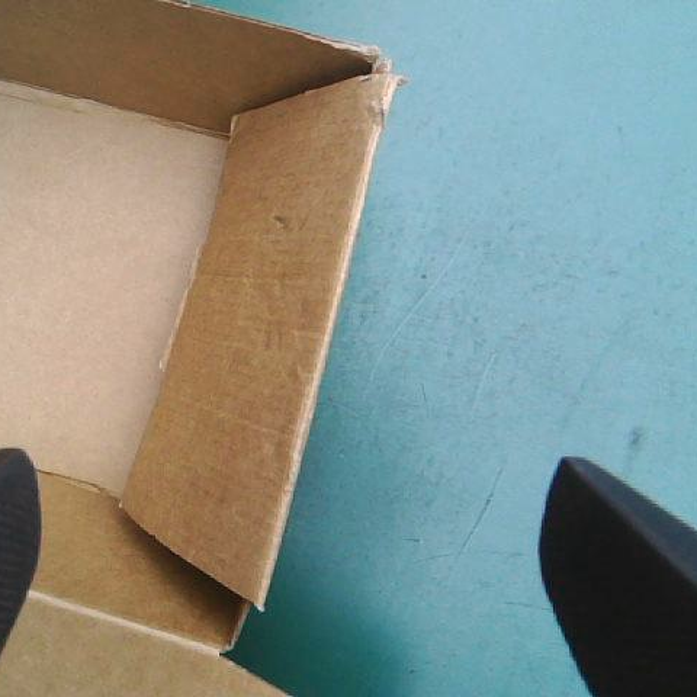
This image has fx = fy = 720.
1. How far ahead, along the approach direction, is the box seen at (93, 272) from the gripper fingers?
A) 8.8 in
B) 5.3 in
A
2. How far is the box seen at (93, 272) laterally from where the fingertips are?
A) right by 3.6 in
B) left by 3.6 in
B
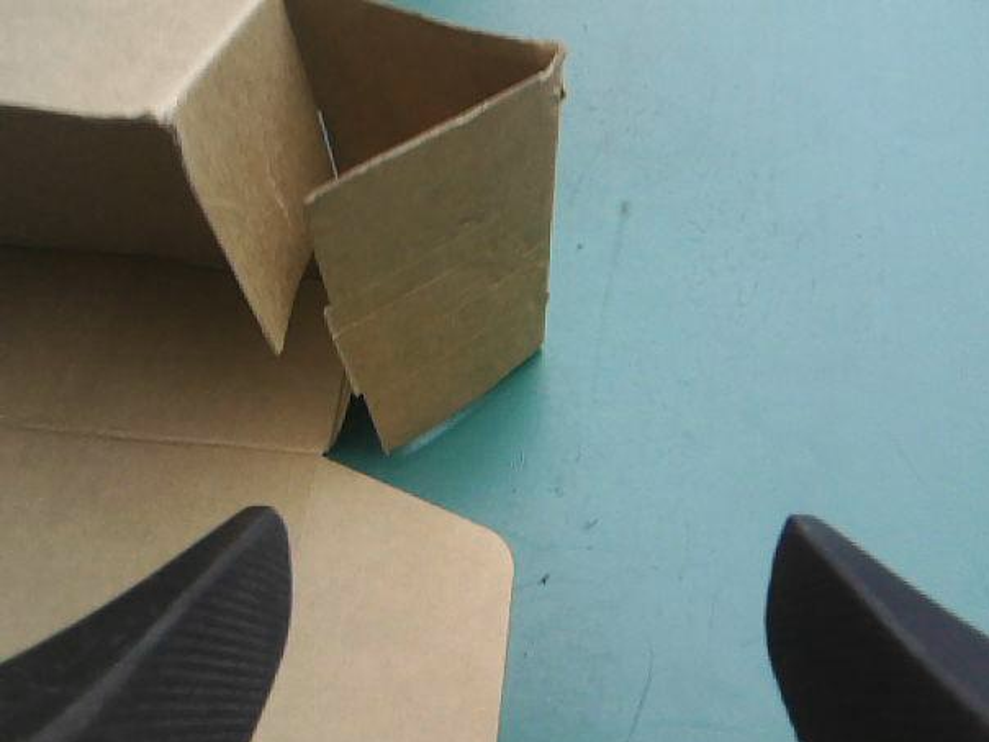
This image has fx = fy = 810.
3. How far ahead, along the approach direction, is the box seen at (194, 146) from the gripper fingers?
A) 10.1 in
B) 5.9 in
B
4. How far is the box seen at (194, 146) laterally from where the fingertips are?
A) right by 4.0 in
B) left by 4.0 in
B
